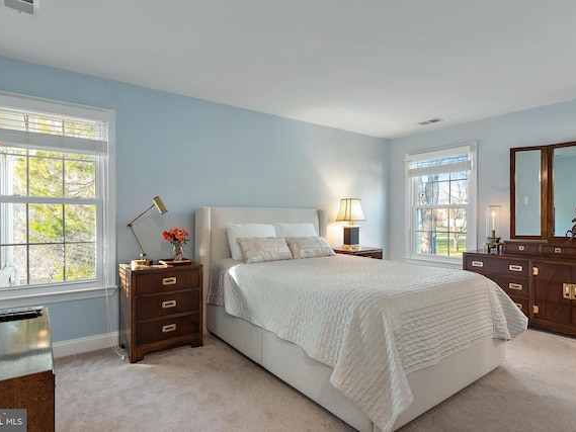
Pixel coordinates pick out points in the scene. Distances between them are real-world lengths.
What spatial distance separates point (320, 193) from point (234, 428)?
3.26 meters

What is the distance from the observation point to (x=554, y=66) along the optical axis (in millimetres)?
2872

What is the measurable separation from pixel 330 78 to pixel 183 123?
61.4 inches

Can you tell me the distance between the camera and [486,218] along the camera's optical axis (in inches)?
174

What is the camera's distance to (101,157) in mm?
3069

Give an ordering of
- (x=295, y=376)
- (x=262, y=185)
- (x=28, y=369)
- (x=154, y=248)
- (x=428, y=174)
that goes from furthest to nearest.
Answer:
(x=428, y=174)
(x=262, y=185)
(x=154, y=248)
(x=295, y=376)
(x=28, y=369)

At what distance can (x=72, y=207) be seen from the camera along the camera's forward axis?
2.97 m

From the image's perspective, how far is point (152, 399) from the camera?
2.21 meters

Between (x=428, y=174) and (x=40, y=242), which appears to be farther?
(x=428, y=174)

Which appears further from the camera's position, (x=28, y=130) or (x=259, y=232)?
(x=259, y=232)

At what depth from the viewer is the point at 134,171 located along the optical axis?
3.20m

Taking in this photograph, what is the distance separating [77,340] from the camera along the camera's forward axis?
2919 millimetres

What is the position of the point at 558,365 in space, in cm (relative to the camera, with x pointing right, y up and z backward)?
(216, -120, -276)

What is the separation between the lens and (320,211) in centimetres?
451

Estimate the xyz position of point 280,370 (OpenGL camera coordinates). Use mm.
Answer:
(-52, -1099, -2404)

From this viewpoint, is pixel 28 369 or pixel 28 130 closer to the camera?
pixel 28 369

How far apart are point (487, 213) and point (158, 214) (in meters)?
3.98

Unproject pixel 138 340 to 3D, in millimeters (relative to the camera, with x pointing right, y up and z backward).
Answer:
(-1239, -1028, -2771)

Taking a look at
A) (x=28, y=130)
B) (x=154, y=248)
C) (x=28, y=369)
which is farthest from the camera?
(x=154, y=248)

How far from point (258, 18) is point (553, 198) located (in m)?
3.70

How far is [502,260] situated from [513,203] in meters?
0.78

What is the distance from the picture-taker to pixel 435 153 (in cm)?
491

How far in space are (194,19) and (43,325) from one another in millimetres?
1983
